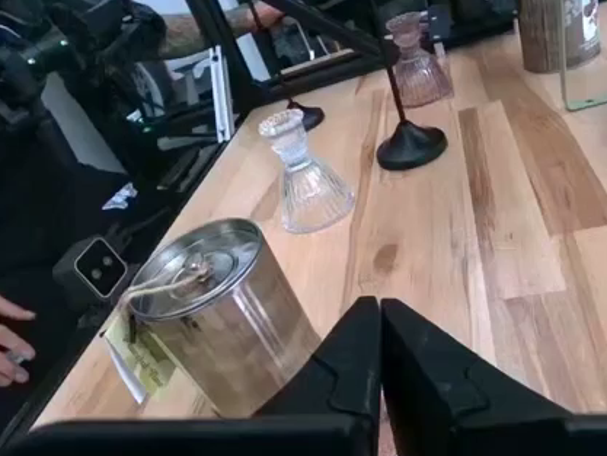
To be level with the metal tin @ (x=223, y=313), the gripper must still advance 0.097 metres.
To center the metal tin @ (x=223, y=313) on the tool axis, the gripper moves 0.066 metres to the left and 0.055 metres down.
